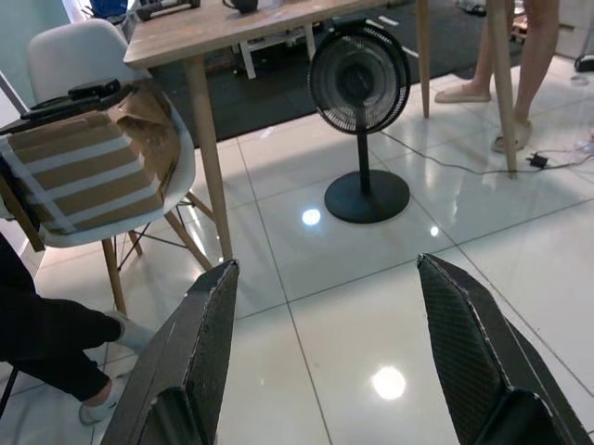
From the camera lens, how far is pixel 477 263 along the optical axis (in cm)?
111.1

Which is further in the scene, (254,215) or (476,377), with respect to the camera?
(254,215)

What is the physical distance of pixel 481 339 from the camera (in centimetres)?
7.4

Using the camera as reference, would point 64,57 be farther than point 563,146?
No

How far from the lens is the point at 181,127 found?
111.8cm

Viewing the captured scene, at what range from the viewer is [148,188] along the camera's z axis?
0.871 meters

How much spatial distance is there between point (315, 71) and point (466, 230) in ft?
2.260

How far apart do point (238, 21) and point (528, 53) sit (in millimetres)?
1123

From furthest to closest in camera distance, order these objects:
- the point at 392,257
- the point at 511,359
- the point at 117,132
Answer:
the point at 392,257 > the point at 117,132 > the point at 511,359

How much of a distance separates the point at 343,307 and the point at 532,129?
1.119 m

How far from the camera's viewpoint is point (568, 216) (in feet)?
3.875

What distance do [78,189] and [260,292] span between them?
1.927 ft

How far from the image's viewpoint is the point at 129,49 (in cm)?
89.8

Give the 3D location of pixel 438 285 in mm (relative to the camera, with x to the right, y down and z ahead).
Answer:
(36, 17, 98)

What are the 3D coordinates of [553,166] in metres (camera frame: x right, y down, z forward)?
(0.925, -0.201, 1.368)

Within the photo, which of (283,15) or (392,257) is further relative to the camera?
(392,257)

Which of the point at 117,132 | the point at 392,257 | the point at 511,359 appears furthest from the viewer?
the point at 392,257

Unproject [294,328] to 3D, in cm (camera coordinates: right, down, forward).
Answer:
(-1.3, 30.1, 106.2)

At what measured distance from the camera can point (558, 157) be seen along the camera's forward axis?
1.404 m

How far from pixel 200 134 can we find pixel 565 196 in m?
1.183

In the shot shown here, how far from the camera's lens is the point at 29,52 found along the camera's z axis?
97.5 centimetres

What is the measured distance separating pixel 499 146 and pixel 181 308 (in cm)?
165.4

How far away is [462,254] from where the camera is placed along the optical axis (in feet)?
3.770
